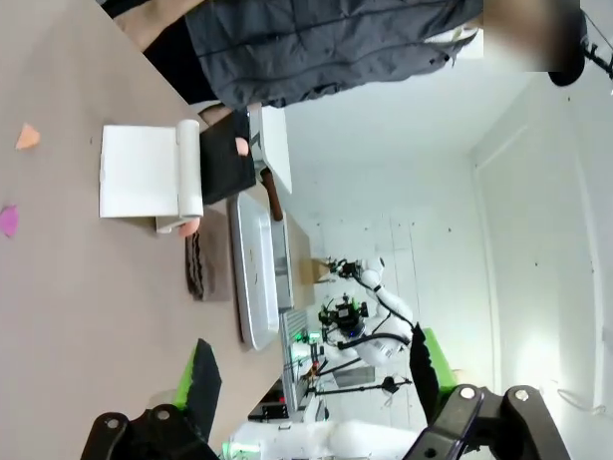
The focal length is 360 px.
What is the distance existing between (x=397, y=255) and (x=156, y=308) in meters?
3.703

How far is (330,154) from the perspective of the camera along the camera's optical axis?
4150 mm

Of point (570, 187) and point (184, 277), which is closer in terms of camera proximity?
point (184, 277)

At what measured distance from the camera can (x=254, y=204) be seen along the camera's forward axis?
94.9 centimetres

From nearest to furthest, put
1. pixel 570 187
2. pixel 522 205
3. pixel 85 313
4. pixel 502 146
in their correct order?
pixel 85 313
pixel 570 187
pixel 522 205
pixel 502 146

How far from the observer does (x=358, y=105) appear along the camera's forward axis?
3.140 m

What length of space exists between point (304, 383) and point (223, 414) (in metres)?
2.028

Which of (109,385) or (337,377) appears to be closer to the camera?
(109,385)

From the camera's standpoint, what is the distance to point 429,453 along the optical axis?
0.235 feet

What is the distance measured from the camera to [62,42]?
0.868 feet

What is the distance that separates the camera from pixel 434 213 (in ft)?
12.834

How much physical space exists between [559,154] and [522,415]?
105.76 inches

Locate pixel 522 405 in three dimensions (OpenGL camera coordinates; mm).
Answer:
(61, -49, -80)

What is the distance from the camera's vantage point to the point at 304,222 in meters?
4.237

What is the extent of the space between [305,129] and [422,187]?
4.892 feet

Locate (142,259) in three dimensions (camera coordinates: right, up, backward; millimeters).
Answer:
(-199, -34, -403)

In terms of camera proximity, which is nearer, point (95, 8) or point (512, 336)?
point (95, 8)

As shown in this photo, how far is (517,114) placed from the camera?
2596 mm

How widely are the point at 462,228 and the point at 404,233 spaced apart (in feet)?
2.246

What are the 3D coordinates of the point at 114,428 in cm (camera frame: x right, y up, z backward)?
(-5.7, -5.7, -8.3)

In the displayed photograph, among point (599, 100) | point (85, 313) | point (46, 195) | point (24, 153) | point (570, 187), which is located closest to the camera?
point (24, 153)

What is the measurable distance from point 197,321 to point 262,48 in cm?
49.7

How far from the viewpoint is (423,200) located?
3969mm
